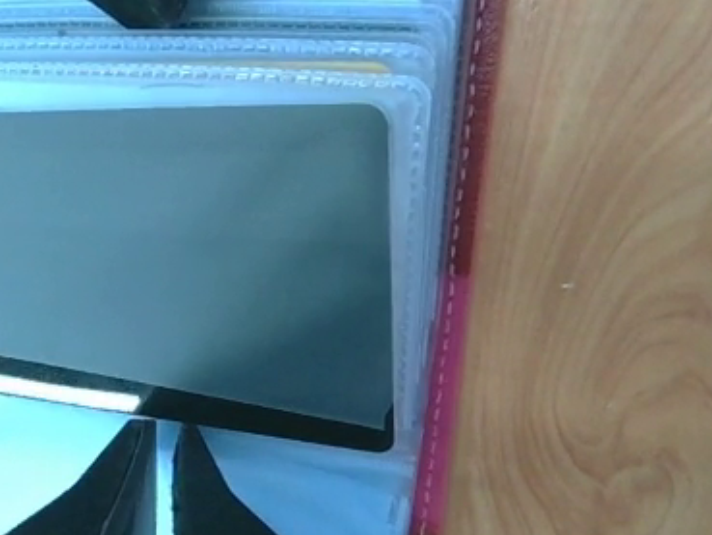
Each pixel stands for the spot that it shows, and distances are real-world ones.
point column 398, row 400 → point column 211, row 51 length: 6 cm.
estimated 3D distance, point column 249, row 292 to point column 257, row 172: 2 cm.
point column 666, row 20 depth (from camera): 12 cm.
